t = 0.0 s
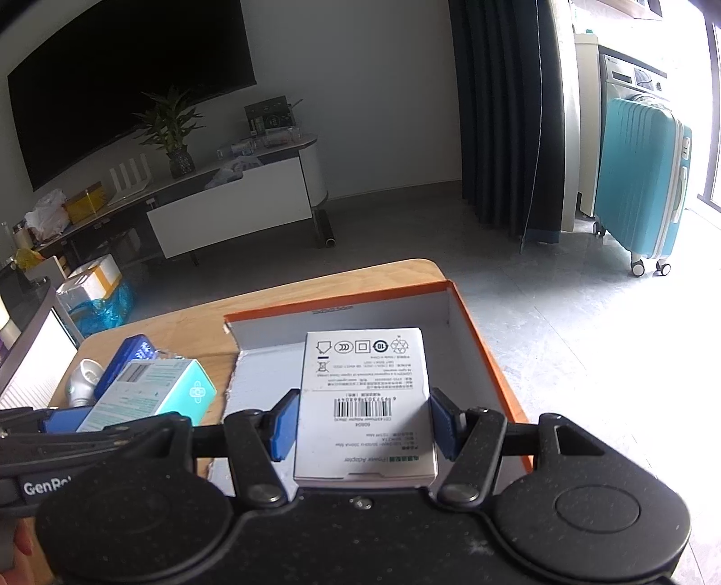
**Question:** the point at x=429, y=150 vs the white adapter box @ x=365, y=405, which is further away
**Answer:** the point at x=429, y=150

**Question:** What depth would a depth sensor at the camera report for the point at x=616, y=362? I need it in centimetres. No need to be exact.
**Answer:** 68 cm

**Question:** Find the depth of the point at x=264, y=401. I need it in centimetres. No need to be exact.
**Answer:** 28 cm

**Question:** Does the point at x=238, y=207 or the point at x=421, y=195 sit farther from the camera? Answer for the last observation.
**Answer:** the point at x=421, y=195

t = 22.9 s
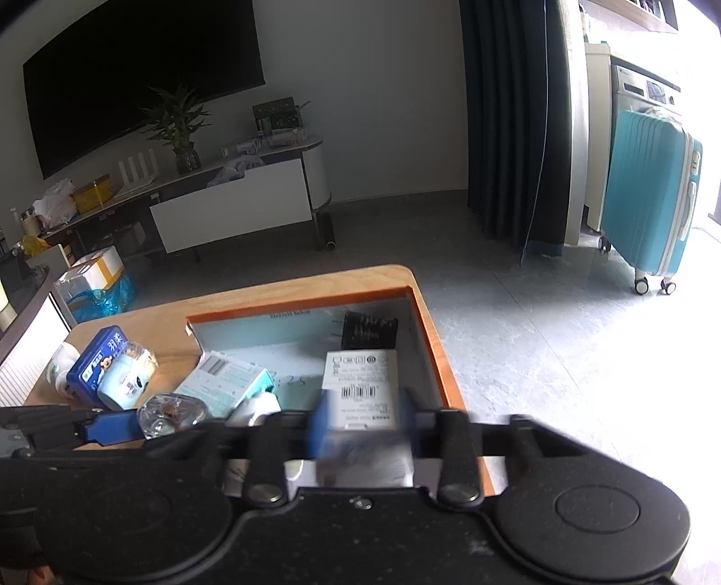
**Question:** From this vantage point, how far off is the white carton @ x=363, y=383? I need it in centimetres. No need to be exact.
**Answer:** 24 cm

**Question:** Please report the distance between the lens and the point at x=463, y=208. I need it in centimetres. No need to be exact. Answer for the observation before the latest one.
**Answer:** 146 cm

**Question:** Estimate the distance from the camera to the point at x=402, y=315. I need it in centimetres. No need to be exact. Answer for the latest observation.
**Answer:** 30 cm

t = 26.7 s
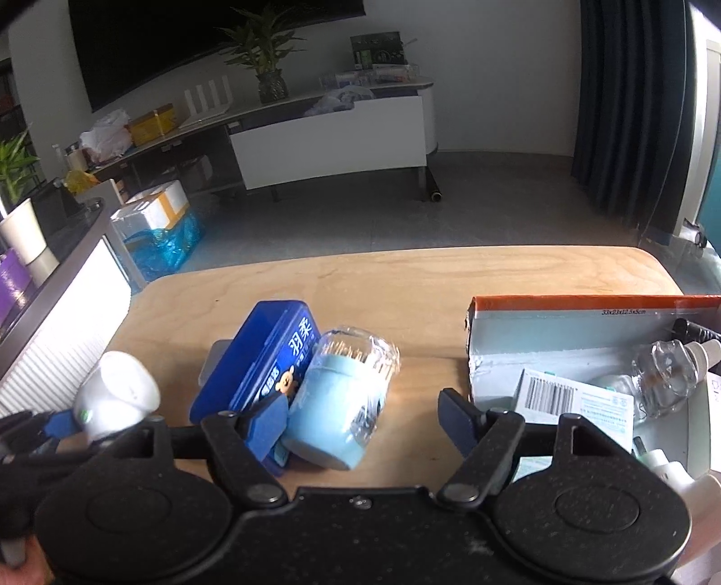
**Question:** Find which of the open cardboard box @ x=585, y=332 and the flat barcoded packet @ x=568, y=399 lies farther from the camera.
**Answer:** the open cardboard box

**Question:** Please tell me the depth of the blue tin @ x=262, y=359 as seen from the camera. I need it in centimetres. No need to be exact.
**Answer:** 16 cm

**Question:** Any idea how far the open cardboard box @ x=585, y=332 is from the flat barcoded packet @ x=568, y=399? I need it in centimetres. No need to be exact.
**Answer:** 7 cm

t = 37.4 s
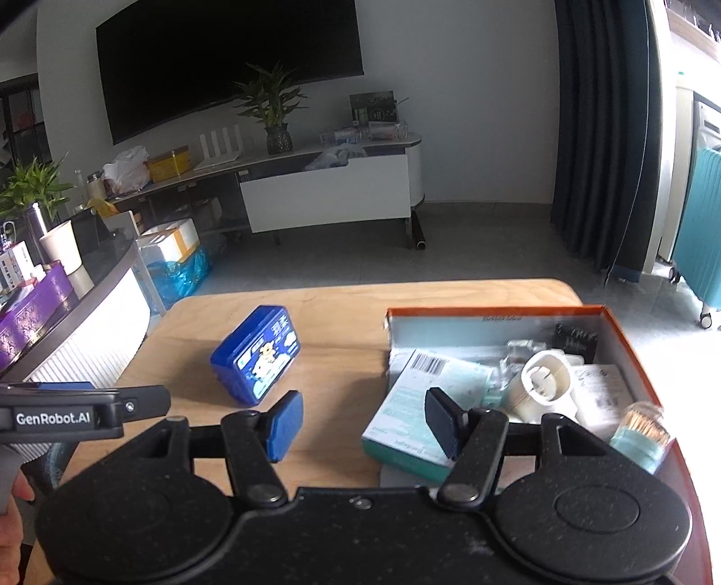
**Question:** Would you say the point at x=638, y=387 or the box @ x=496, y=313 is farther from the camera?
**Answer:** the box @ x=496, y=313

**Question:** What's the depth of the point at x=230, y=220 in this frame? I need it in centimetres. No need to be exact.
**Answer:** 143 cm

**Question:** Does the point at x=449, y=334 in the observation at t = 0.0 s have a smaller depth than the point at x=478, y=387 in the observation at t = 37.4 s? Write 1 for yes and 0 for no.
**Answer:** 0

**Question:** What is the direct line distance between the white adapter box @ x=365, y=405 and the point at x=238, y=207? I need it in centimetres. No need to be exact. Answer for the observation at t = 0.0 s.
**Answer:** 112 cm

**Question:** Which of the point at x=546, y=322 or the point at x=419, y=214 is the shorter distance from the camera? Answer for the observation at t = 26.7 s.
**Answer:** the point at x=546, y=322

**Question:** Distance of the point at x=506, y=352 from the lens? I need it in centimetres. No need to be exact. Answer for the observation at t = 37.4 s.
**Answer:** 31 cm

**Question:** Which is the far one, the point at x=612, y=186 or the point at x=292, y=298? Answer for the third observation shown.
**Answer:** the point at x=612, y=186

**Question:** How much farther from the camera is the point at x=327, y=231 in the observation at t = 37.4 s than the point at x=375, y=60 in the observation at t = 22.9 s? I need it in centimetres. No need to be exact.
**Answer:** 41 cm

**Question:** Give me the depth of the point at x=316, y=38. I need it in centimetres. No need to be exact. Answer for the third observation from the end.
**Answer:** 104 cm

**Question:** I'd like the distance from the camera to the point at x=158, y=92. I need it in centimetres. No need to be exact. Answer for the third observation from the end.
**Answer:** 92 cm

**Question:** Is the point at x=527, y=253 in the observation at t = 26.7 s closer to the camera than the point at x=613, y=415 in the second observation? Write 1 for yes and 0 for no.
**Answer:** 1

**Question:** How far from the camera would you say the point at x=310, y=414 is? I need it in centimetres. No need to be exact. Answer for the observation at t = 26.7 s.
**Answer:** 15 cm

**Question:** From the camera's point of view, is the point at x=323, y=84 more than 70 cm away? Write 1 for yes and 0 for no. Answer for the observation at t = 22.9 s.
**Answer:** 1

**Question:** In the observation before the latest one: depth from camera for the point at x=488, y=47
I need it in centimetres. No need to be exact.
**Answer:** 93 cm

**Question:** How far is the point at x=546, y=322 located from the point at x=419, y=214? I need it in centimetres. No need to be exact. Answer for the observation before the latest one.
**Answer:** 98 cm

